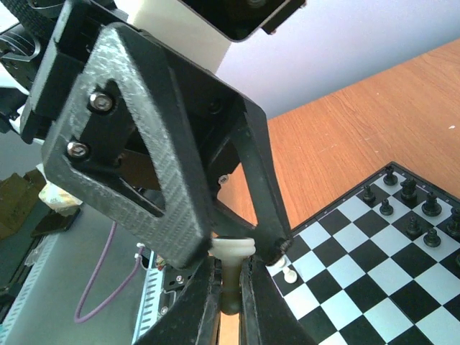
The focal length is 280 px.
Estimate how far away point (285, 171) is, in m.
0.510
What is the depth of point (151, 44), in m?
0.097
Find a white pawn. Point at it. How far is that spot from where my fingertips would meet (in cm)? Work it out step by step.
Where the fingertips would meet: at (234, 267), depth ~ 9.6 cm
White pawn: at (290, 274), depth ~ 35.2 cm
Forward = object depth - fingertip depth = 35.2 - 9.6 = 25.6 cm
Right of the fingertips ~ 7.4 cm
Down from the fingertips ~ 9.7 cm
Straight-line distance = sqrt(forward**2 + right**2 + down**2) = sqrt(25.6**2 + 7.4**2 + 9.7**2) = 28.4 cm
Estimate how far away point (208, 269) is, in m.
0.078
